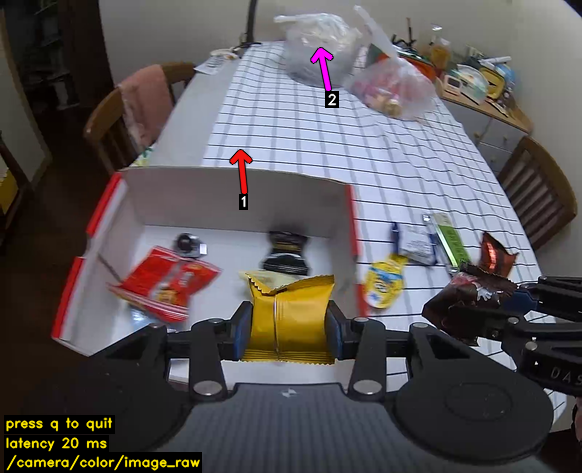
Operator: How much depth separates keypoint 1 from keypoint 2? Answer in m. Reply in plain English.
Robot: Approximately 0.105 meters.
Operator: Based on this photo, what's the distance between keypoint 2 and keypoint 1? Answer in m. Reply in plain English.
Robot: About 0.386 meters.
